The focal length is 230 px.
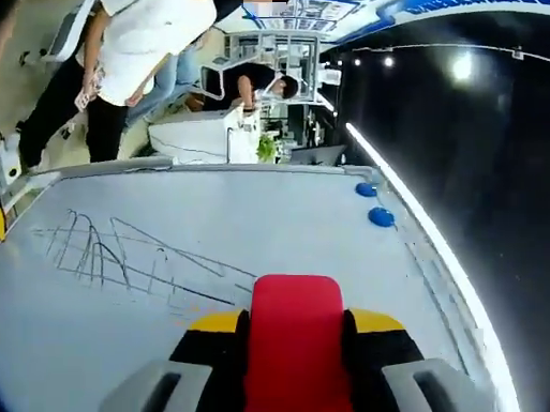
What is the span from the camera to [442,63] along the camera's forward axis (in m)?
1.569

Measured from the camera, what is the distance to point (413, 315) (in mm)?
115

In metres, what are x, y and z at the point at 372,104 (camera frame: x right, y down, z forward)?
(1.582, -1.697, 3.228)

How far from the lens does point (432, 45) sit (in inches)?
63.45

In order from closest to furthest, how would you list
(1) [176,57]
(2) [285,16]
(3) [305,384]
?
(3) [305,384] < (1) [176,57] < (2) [285,16]

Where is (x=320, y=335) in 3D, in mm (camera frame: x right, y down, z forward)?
(21, 62, 95)

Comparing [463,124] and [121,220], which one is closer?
[121,220]

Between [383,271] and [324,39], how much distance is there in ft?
16.739

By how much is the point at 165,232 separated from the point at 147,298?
0.070 m

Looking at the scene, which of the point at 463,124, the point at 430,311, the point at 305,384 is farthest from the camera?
the point at 463,124

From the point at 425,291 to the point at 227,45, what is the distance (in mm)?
5114

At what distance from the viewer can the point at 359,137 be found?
365.3 cm

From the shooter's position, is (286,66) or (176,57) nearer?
(176,57)

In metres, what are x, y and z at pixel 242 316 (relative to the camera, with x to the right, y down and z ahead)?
(-0.016, 0.053, 0.099)

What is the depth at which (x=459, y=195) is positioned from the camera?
5.244 feet

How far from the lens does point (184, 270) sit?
0.152 meters

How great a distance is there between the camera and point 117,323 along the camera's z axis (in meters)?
0.108

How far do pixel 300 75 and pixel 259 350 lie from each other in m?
5.117

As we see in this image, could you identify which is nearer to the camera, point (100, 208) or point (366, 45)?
point (100, 208)

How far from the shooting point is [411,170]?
2.393 meters

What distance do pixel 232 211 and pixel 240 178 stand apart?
0.069 m

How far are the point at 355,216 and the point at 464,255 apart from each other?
6.858ft

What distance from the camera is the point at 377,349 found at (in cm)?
6.5
